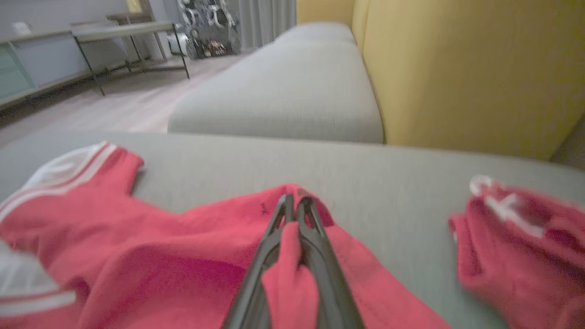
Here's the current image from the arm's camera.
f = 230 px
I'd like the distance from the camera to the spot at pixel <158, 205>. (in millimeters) about 233 mm
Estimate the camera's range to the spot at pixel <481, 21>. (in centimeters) about 31.0 cm
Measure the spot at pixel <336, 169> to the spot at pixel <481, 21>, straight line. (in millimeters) about 312 mm
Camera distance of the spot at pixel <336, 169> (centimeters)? about 27.7 cm
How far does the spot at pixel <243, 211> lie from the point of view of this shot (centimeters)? about 16.3 cm
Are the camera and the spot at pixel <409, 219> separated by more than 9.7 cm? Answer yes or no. yes
